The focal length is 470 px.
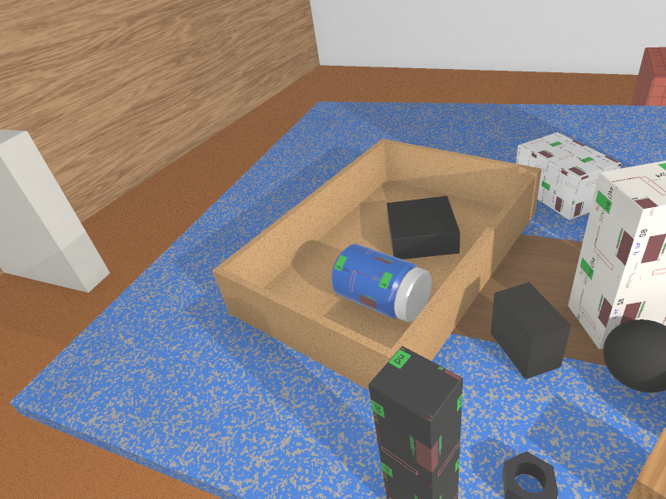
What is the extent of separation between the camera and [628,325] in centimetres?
43.2

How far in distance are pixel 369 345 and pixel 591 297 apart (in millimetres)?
241

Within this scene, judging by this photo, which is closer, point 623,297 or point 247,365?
point 623,297

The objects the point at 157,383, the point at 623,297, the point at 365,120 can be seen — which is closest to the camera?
the point at 623,297

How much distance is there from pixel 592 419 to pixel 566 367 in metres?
0.059

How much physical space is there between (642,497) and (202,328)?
478 millimetres

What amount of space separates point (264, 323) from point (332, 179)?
253 mm

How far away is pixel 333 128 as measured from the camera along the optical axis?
1.027 meters

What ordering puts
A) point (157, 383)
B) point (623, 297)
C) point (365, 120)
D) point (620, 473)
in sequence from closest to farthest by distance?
point (620, 473)
point (623, 297)
point (157, 383)
point (365, 120)

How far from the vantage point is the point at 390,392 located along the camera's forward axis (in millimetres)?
282

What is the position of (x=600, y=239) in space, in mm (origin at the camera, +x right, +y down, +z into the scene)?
(257, -9, 447)

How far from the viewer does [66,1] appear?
7.362ft

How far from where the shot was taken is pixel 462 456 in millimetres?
422

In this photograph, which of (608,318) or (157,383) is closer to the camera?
(608,318)

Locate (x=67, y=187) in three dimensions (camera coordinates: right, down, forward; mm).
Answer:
(-1392, -326, 2444)

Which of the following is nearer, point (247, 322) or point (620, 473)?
point (620, 473)

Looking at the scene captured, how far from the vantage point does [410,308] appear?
522 mm

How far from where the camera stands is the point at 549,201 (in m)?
0.686

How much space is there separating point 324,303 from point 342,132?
51.8cm

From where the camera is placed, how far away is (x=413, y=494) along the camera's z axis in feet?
1.121

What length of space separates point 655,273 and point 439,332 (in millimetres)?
206

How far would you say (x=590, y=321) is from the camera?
49.3 cm

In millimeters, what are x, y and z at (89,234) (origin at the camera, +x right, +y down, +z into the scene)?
(-1276, -81, 2440)
